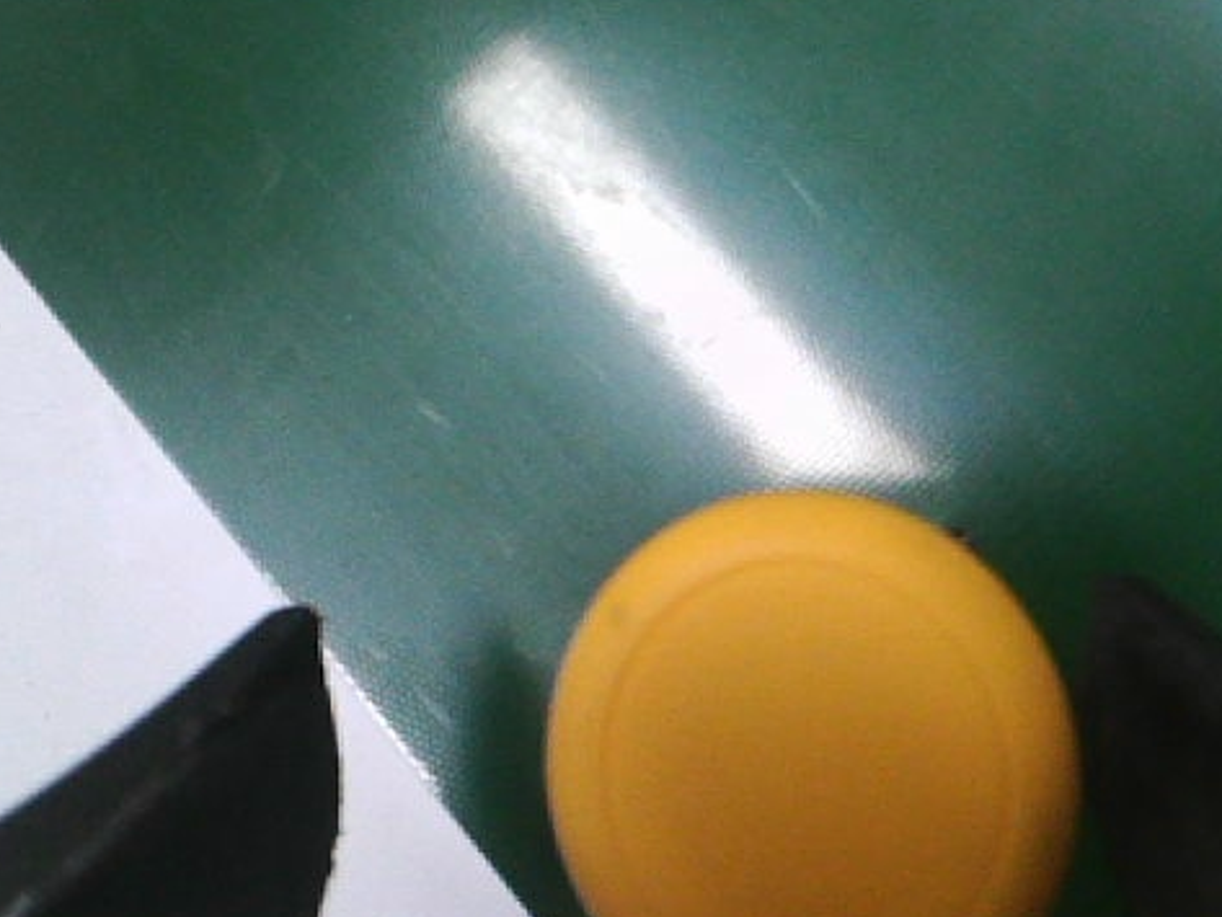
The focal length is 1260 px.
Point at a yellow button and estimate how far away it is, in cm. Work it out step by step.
Location: (815, 737)
Edge pixels: (548, 743), (1073, 743)
Span in the image = 1073 - 548 = 525 px
True span ≈ 4.4 cm
Depth = focal length · true span / span in the image = 1260 · 4.4 / 525 = 10.6 cm
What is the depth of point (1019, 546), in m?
0.157
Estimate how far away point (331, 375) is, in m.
0.166
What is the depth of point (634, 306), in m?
0.163
